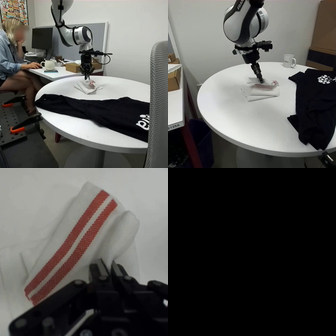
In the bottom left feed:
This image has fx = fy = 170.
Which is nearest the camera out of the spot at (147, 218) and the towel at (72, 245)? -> The towel at (72, 245).
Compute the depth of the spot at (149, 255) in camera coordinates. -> 25.5 centimetres.
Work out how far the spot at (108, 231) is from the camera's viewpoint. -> 19.0 centimetres.
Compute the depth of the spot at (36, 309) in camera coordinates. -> 9.5 centimetres.
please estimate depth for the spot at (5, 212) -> 23.6 centimetres.
